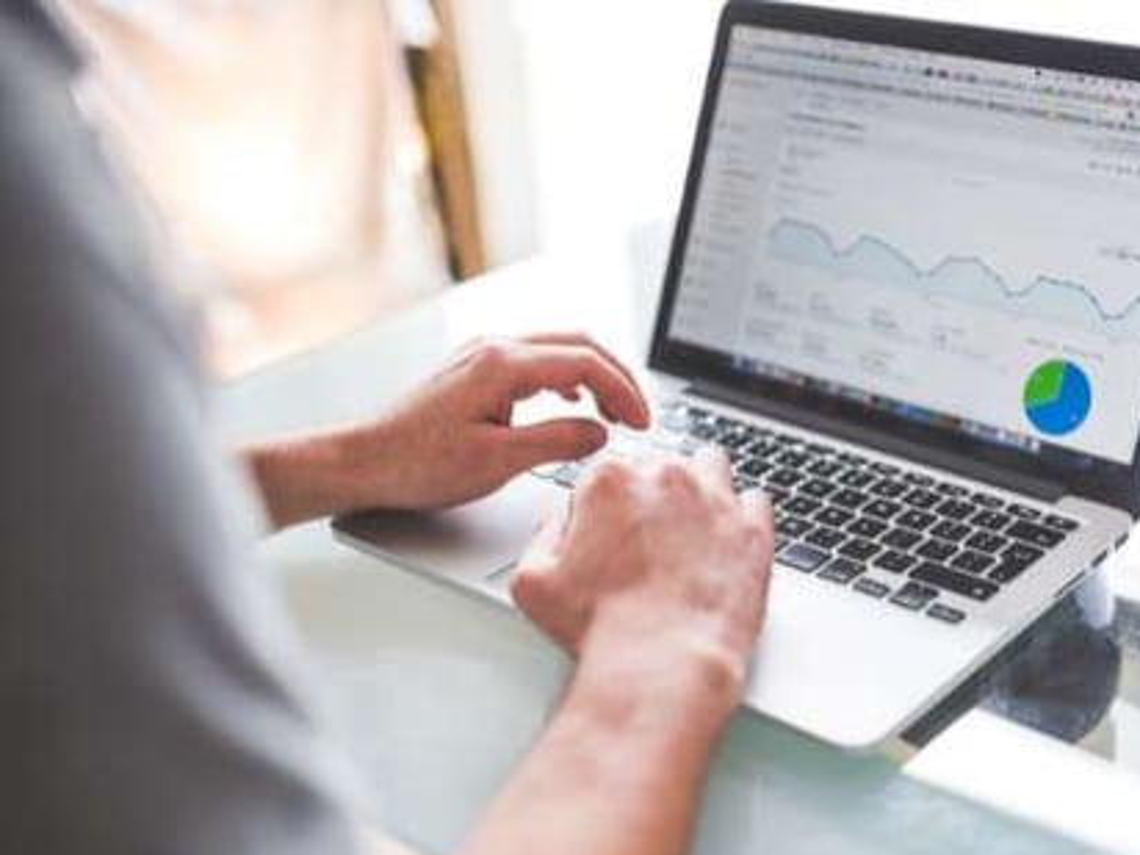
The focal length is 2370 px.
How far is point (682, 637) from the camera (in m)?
1.01
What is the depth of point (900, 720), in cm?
103.5
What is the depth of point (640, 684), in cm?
97.7
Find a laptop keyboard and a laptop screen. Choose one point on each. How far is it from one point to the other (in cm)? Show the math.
Laptop keyboard: at (867, 516), depth ≈ 118.2 cm
Laptop screen: at (944, 236), depth ≈ 125.1 cm
Gap across the image ≈ 15.3 cm
Depth gap = 125.1 - 118.2 = 6.9 cm
Distance = √(gap across the image² + depth gap²) = √(15.3² + 6.9²) = 16.8 cm
